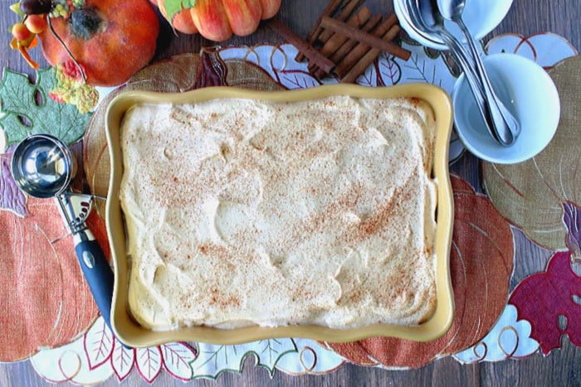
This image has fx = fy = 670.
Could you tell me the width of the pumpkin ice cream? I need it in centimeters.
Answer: 29
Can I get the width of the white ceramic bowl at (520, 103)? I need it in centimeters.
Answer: 10
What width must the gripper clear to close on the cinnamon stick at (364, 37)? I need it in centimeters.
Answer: 1
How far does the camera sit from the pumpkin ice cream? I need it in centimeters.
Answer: 63
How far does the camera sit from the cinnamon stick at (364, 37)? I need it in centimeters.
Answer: 66
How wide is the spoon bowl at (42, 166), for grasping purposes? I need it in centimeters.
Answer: 6
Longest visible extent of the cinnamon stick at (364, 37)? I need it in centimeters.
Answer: 9
